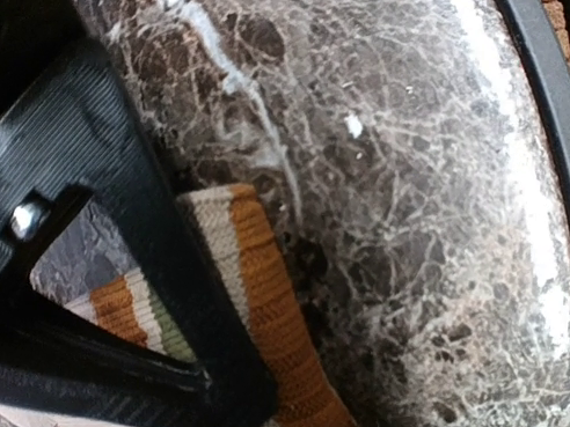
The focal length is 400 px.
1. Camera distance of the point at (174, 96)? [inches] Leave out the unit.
4.0
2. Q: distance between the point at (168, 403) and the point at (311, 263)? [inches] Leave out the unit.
1.8
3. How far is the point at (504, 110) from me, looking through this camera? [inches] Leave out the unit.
3.0
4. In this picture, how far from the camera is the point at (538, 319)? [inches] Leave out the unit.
3.1
